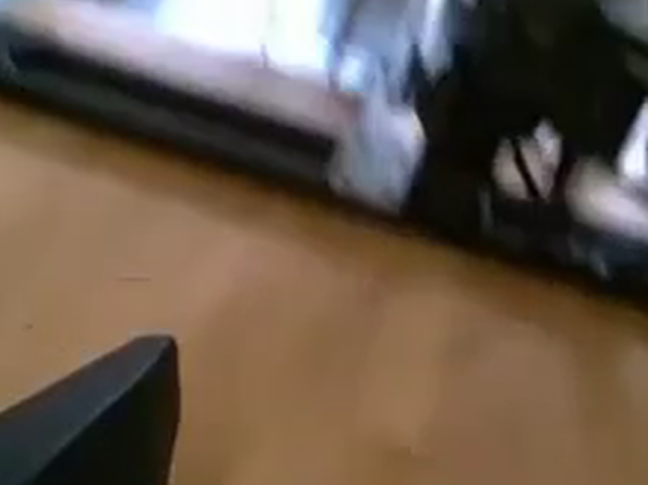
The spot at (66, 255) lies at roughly 59.3 cm from the camera.
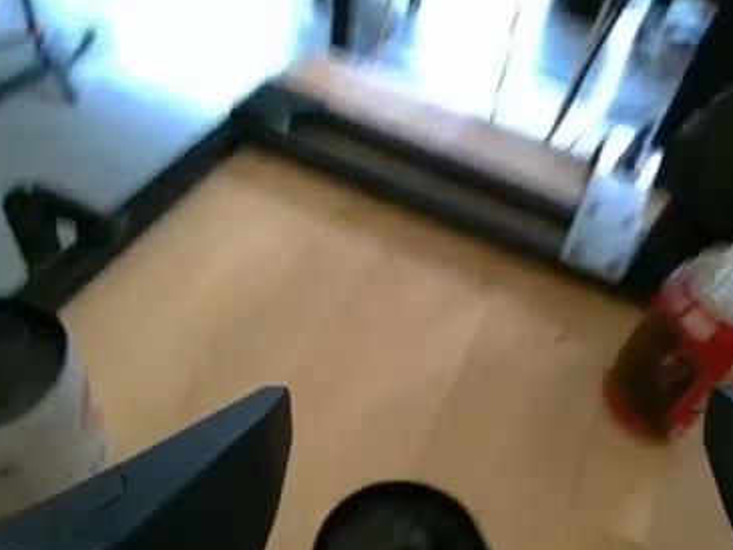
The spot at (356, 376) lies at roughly 41.5 cm from the camera.
